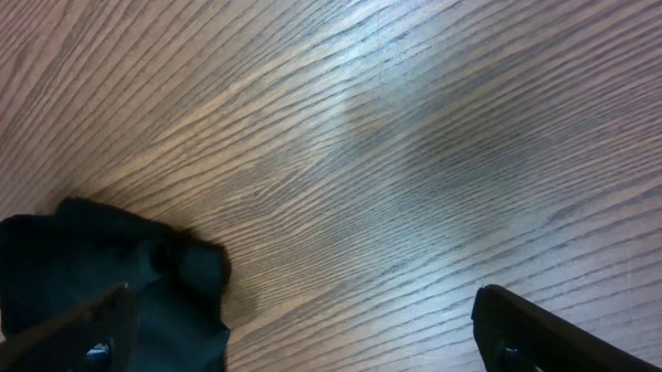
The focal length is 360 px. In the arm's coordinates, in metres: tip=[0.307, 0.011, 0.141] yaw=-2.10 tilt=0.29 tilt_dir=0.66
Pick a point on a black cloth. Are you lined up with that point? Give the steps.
Black cloth: at (63, 255)
Spot straight below the gripper: (368, 155)
Error right in the picture ~ -0.239 m
Error up in the picture ~ -0.096 m
Picture right, in the arm's axes = (cos(yaw), sin(yaw)) = (cos(-2.10), sin(-2.10)) = (-0.505, -0.863)
Picture up, in the arm's axes = (-sin(yaw), cos(yaw)) = (0.863, -0.505)
Move = error right * picture right + error up * picture up = -0.239 * (-0.505, -0.863) + (-0.096) * (0.863, -0.505) = (0.038, 0.255) m
Goal = tip + move = (0.307, 0.011) + (0.038, 0.255) = (0.345, 0.266) m
Distance to move = sqrt(0.038**2 + 0.255**2) = 0.258 m
Lined up (within 0.02 m)? 0.258 >= 0.02, so no
